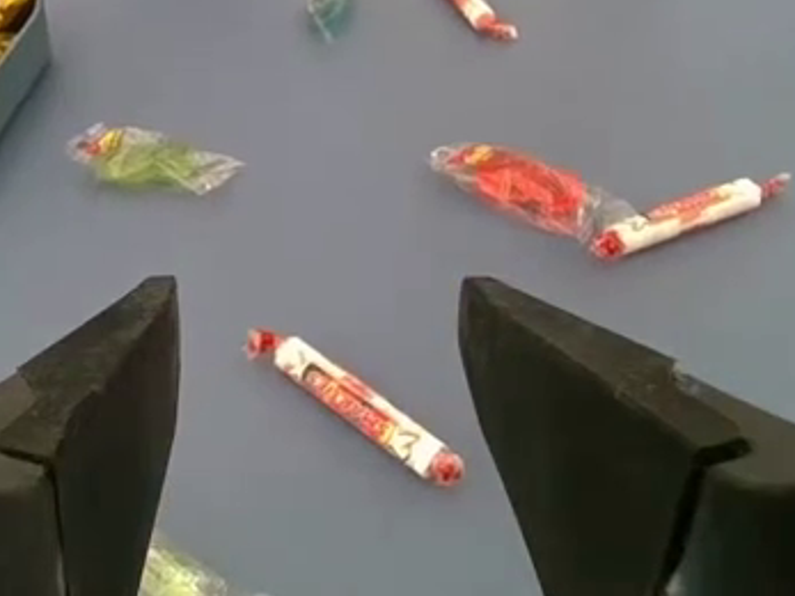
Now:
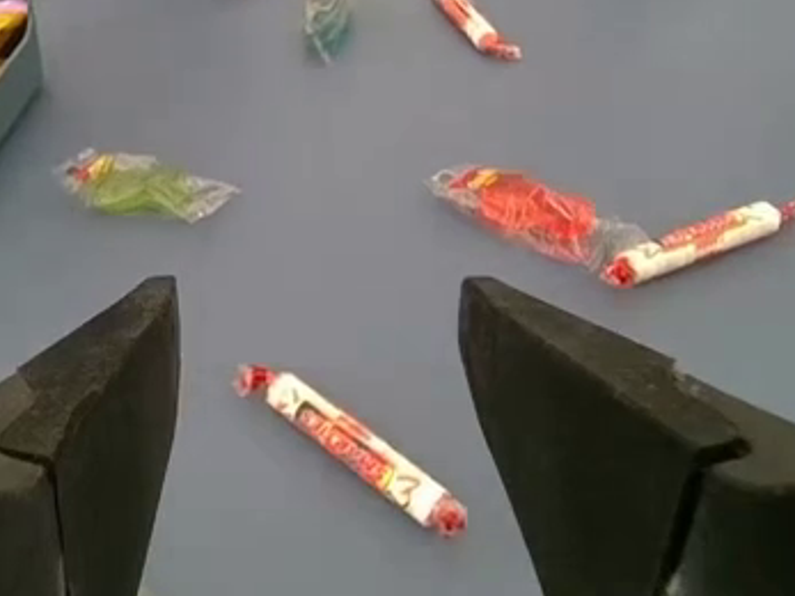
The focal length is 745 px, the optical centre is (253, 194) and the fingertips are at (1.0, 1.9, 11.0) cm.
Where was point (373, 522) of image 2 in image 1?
[374, 475]
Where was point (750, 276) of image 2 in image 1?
[733, 249]
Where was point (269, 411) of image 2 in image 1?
[276, 372]
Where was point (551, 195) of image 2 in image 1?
[544, 171]
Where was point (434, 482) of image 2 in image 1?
[433, 437]
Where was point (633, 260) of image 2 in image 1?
[621, 232]
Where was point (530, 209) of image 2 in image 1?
[524, 184]
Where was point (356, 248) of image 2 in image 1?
[357, 221]
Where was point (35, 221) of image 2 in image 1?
[47, 193]
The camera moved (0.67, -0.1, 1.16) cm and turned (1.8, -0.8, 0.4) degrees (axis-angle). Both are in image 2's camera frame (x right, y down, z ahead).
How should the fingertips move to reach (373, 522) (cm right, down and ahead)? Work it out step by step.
Match in image 1: (374, 475)
Lens distortion: small
With the camera's turn undone = (374, 475) rotated by (-1.8, 0.8, -0.4) degrees = (388, 502)
Parallax in y = 502 - 522 = -20 px
Pixels from centre = 502 - 194 = 308 px
Depth = (focal length * move down - pixels from centre * move ahead) / parallax = (745 * (-0.1) - 308 * 1.16) / (-20) = (-74.5 - 357.28) / (-20) = -431.78 / (-20) = 21.6 cm
Right of the camera = (x - centre x) * depth / focal length = (373 - 253) * 21.6 / 745 = 3.5 cm
Down from the camera = (y - centre y) * depth / focal length = (522 - 194) * 21.6 / 745 = 9.5 cm
From the fingertips = (right, down, depth) - fingertips = (3.5, 9.5, 21.6) - (1.0, 1.9, 11.0) = (2.5, 7.6, 10.6) cm
Would closing now pinch that exact spot? no
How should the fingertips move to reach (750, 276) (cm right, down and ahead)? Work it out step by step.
Match in image 1: (733, 249)
Lens distortion: small
With the camera's turn undone = (733, 249) rotated by (-1.8, 0.8, -0.4) degrees = (750, 270)
Parallax in y = 270 - 276 = -6 px, too small to triangulate
Estimated depth: about 26.1 cm
Right of the camera: about 17.6 cm
Down from the camera: about 2.9 cm
From the fingertips = (right, down, depth) - fingertips = (17.6, 2.9, 26.1) - (1.0, 1.9, 11.0) = (16.6, 1.0, 15.1) cm
Would closing now pinch that exact spot? no
